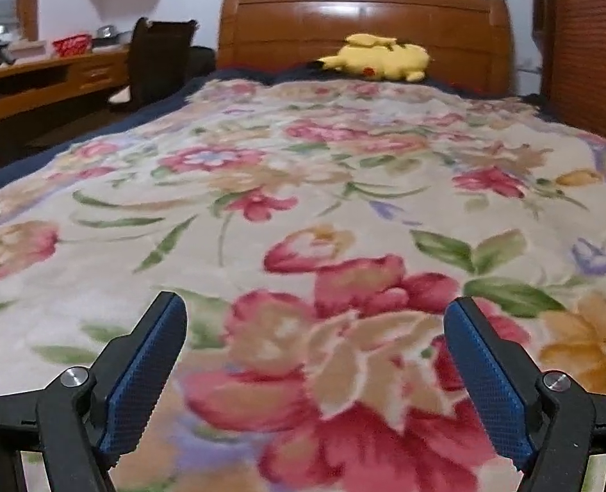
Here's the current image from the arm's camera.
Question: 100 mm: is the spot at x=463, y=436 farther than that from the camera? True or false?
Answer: True.

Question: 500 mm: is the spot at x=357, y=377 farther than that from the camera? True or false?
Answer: False.

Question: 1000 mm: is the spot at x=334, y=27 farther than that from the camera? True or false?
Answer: True.

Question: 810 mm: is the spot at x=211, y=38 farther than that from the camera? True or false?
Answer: True.

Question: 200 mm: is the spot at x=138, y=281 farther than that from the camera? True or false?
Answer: True.

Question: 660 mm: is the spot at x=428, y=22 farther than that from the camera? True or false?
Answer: True.

